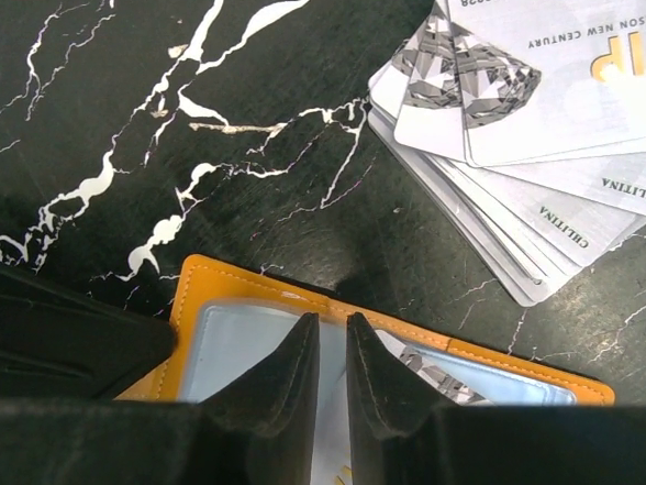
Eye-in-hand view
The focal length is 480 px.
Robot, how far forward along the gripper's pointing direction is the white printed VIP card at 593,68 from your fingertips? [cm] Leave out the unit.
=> 4.7
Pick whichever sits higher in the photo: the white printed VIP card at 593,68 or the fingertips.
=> The white printed VIP card at 593,68.
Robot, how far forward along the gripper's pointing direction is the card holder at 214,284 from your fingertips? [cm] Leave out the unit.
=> 2.8
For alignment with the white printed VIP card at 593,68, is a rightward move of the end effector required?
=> Yes.
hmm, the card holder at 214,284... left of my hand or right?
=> left
